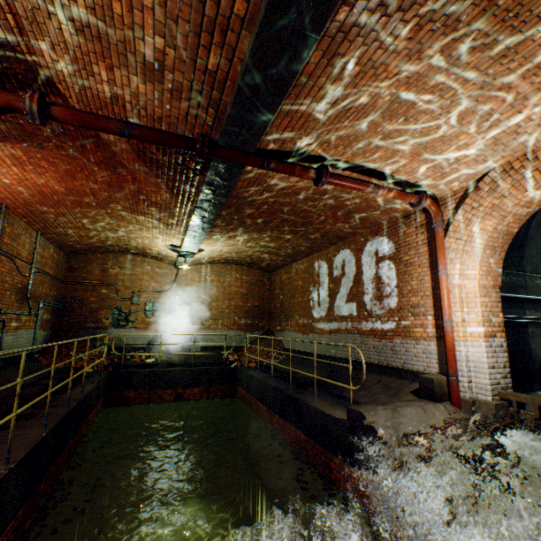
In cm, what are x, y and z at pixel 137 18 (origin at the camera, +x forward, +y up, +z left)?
(291, 256, 135)

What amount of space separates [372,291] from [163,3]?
7171 mm

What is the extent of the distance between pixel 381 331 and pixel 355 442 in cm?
344

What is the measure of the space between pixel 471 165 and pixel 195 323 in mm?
11844

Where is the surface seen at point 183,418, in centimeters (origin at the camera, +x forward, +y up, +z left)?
(1052, -556, 327)

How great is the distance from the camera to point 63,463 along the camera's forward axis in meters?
5.44

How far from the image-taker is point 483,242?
533 centimetres

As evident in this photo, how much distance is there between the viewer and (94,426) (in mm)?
8347

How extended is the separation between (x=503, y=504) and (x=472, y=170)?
5.12 metres

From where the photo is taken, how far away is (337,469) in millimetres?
5141

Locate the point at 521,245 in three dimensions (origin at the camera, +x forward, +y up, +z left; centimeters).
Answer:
(674, 59, -594)

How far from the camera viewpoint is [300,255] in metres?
11.6

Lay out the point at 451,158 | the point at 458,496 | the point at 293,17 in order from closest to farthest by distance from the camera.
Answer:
the point at 293,17
the point at 458,496
the point at 451,158

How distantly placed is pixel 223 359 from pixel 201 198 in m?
8.69

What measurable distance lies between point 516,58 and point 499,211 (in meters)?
2.56

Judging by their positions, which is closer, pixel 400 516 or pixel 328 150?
pixel 400 516

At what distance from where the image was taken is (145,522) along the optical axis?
901cm

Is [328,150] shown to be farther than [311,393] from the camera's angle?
No

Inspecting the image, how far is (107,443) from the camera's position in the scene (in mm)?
6757

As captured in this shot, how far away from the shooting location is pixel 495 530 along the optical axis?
2.97 metres

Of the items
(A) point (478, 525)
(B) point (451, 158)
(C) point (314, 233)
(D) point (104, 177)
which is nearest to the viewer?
(A) point (478, 525)

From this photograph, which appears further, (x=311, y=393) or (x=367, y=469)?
(x=311, y=393)

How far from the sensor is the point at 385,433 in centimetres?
420
